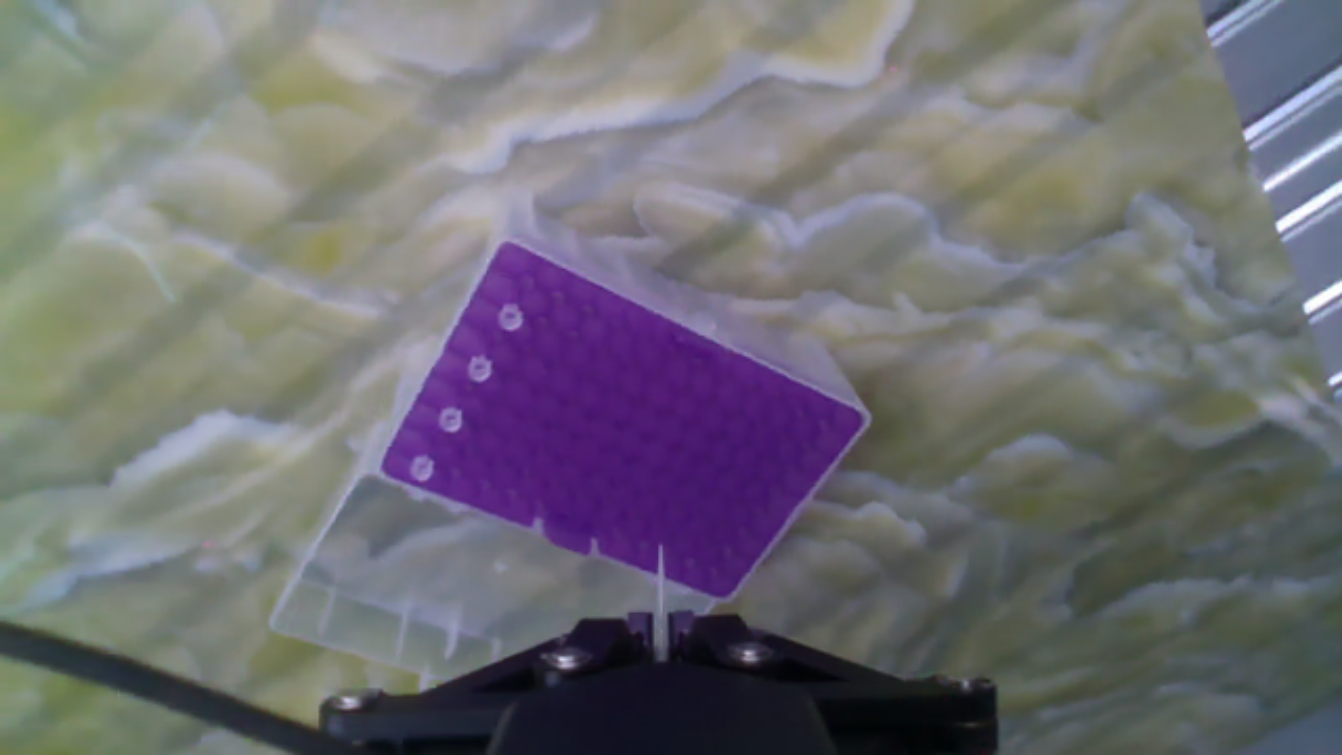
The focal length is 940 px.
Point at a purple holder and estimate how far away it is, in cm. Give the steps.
Location: (602, 422)
Opposite edges: (445, 348), (810, 492)
Span in pixels = sqrt((810 - 445)^2 + (492 - 348)^2) = 392 px
Physical span ≈ 11.8 cm
Distance from the camera = focal length * physical span / span in pixels = 940 * 11.8 / 392 = 28.3 cm
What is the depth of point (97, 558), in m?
0.318
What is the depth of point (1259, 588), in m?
0.408
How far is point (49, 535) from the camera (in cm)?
31.2
